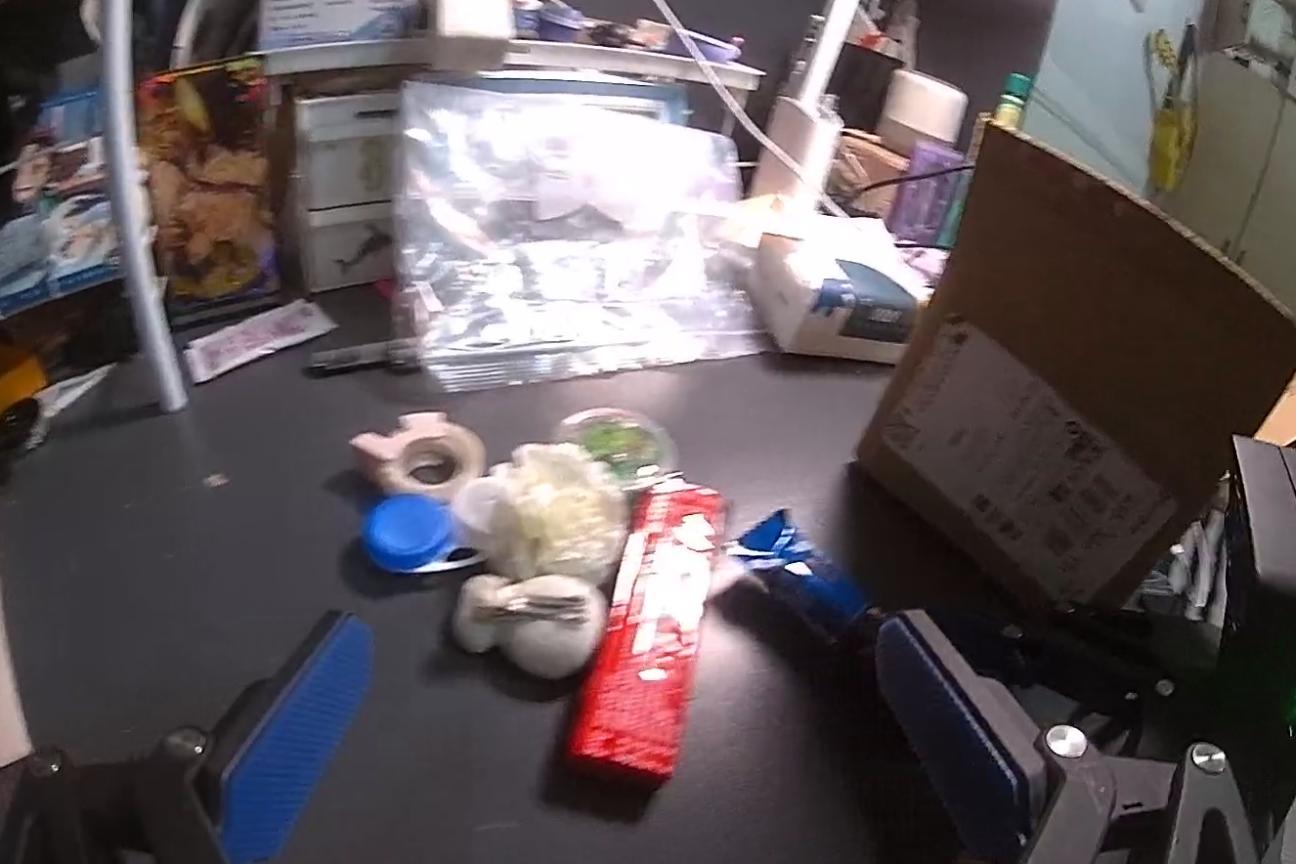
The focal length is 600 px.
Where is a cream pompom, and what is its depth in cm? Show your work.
Pixel: (556, 507)
Edge pixels: (492, 509), (628, 516)
Size in the image = √((628 − 492)² + (516 − 509)²) = 136 px
Real size ≈ 4.8 cm
Depth = focal length × real size / size in the image = 600 × 4.8 / 136 = 21.2 cm
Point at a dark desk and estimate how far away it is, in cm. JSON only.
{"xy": [141, 541], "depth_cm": 18.1}
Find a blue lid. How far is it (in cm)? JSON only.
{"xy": [410, 532], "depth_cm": 20.0}
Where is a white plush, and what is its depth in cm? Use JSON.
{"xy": [532, 620], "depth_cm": 17.8}
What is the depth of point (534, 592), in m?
0.18
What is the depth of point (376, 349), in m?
0.29
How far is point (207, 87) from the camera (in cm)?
22.2
